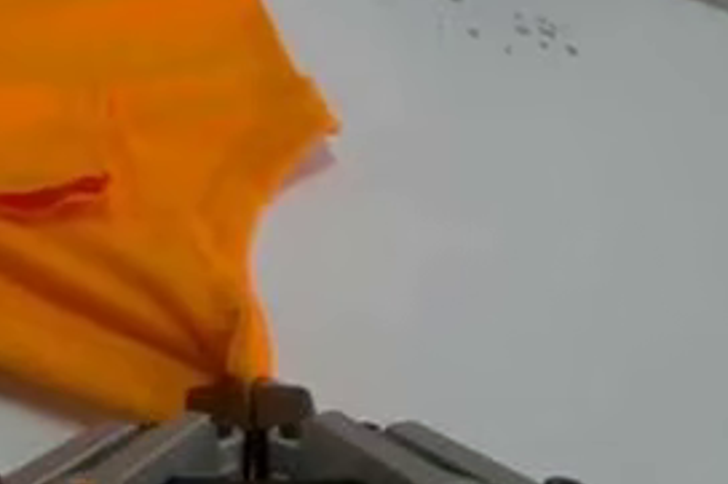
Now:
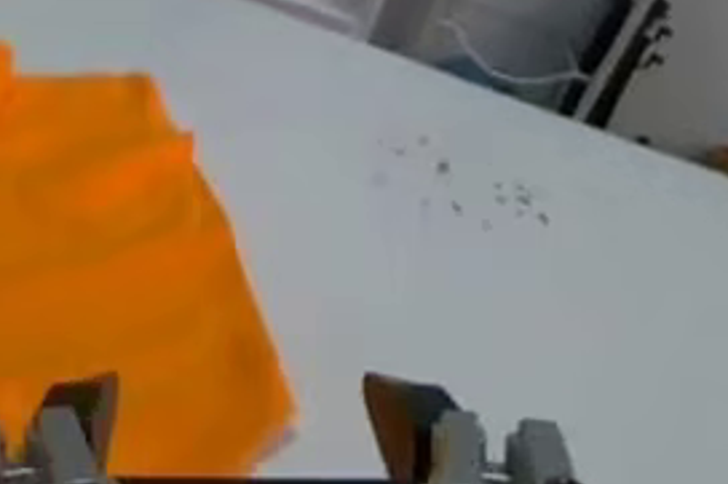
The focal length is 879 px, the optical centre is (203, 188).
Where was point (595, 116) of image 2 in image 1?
hidden
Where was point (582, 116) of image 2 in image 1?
hidden
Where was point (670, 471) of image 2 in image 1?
out of view
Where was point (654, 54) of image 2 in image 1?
out of view
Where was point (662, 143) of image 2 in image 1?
hidden
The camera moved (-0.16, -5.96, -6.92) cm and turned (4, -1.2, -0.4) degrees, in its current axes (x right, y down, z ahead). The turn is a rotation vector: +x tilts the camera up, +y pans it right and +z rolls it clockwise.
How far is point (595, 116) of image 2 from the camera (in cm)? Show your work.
Match in image 1: hidden, so can't triangulate
Depth ≈ 185.4 cm
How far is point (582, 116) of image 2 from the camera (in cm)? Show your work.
Match in image 1: hidden, so can't triangulate
Depth ≈ 166.9 cm
